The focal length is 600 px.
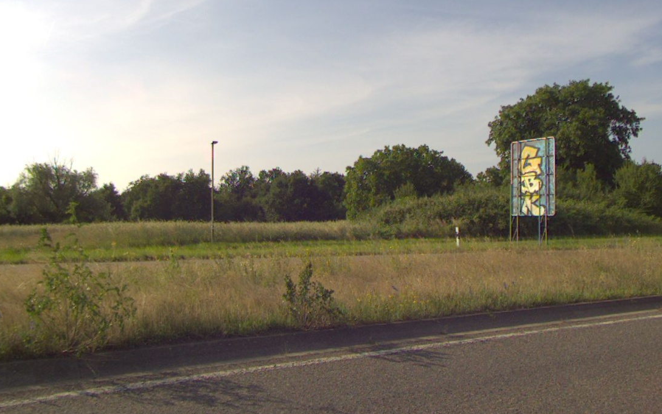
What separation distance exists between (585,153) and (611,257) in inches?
2250

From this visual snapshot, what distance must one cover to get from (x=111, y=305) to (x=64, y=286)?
0.80 m

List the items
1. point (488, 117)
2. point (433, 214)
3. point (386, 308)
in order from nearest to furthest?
point (386, 308) → point (433, 214) → point (488, 117)

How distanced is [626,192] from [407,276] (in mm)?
54832

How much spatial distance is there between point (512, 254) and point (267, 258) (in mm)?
4771

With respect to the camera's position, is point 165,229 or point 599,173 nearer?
point 165,229

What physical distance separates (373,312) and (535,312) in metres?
2.50

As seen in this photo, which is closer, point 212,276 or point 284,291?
point 284,291

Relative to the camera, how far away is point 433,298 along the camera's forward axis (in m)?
7.80

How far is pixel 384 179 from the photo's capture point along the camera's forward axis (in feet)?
251

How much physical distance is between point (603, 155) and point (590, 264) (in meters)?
60.8

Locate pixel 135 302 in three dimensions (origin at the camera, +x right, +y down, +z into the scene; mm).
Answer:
(-1921, 904, 5782)

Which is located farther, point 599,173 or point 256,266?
point 599,173

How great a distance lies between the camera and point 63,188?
6815 cm

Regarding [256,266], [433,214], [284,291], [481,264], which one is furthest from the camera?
[433,214]

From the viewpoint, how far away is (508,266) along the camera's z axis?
10123mm

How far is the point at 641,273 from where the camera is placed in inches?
414

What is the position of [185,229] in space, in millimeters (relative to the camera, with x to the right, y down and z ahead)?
(-7321, 1087, 29627)

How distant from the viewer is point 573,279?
967 cm

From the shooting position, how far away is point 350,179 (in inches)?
3089

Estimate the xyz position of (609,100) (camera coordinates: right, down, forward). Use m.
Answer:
(31.69, -11.72, 69.96)

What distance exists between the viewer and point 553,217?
42.3m

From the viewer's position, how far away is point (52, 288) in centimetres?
528
